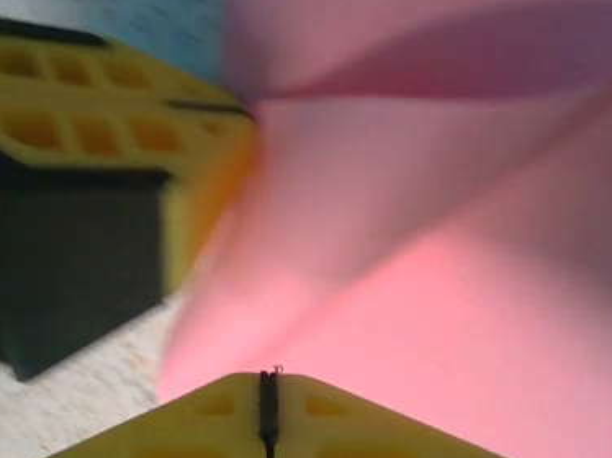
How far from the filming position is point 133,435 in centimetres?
7.3

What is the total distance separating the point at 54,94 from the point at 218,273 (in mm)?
70

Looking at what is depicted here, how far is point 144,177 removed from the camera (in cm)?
10.9

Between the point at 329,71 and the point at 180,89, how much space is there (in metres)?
0.032

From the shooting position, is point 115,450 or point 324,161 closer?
point 115,450

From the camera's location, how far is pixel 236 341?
0.170m

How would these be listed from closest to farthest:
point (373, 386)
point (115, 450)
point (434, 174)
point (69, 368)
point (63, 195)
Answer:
point (115, 450), point (63, 195), point (434, 174), point (373, 386), point (69, 368)

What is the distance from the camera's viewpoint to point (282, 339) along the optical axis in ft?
0.522

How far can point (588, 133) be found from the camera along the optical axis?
104 mm

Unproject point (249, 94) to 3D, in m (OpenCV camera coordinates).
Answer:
(-0.013, -0.031, 0.146)

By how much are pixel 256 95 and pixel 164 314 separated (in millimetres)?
77

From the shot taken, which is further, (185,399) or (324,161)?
(324,161)

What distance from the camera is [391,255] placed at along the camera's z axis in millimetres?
133

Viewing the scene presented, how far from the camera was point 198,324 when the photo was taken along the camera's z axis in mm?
179

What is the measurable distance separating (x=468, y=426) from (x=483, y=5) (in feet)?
0.263

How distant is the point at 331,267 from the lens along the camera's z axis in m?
0.144

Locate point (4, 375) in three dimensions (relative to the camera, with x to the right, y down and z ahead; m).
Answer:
(-0.131, 0.063, 0.274)

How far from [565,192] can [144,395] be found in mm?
147

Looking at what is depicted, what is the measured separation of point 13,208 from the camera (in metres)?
0.093

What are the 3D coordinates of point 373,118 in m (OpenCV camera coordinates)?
(0.013, -0.022, 0.127)

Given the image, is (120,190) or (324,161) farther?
(324,161)

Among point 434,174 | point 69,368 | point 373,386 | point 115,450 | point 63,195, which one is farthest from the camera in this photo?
point 69,368

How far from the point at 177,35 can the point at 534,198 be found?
9.5 centimetres
